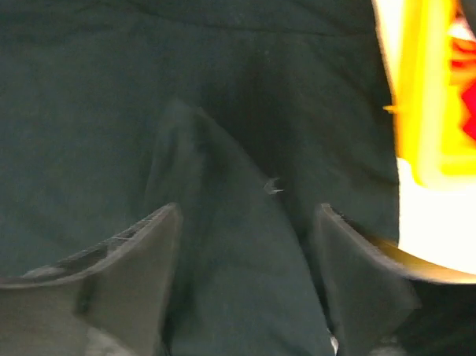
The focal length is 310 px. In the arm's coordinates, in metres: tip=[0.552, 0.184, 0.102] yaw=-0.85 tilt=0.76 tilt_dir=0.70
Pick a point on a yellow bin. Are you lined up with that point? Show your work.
Yellow bin: pixel (426, 23)
Going straight down, the gripper lands at: (245, 188)
Gap right in the picture ≈ 0.095 m
Gap up in the picture ≈ 0.096 m
Picture right, in the arm's axes = (cos(yaw), sin(yaw)) = (cos(-0.85), sin(-0.85)) = (0.660, -0.751)
Picture up, in the arm's axes = (-sin(yaw), cos(yaw)) = (0.751, 0.660)
Move = gap right × picture right + gap up × picture up = 0.095 × (0.660, -0.751) + 0.096 × (0.751, 0.660) = (0.135, -0.008) m
Goal = tip + move = (0.552, 0.184) + (0.135, -0.008) = (0.687, 0.176) m
Length of the move = √(0.135² + (-0.008)²) = 0.135 m
Lined up (within 0.02 m)? 0.135 ≥ 0.02, so no
